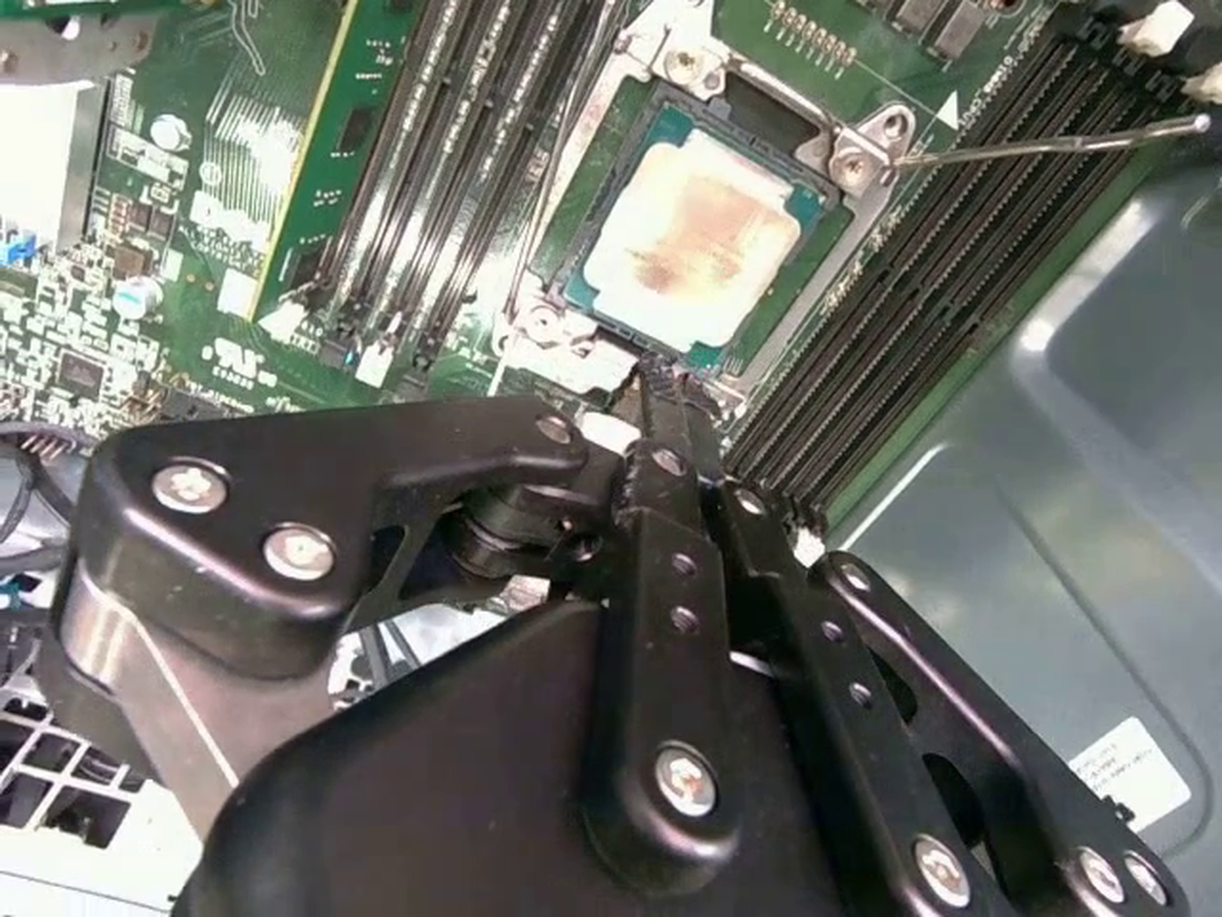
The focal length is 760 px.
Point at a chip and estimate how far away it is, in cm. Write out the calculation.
Location: (697, 234)
Opposite edges: (640, 329), (745, 156)
Apparent span = sqrt((745 - 640)^2 + (329 - 156)^2) = 202 px
Actual span ≈ 4.8 cm
Distance = focal length * actual span / apparent span = 760 * 4.8 / 202 = 18.1 cm
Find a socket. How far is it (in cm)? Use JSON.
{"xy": [755, 130], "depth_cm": 17.6}
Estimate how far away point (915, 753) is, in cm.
8.0
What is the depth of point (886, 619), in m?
0.111
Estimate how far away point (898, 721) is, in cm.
8.4
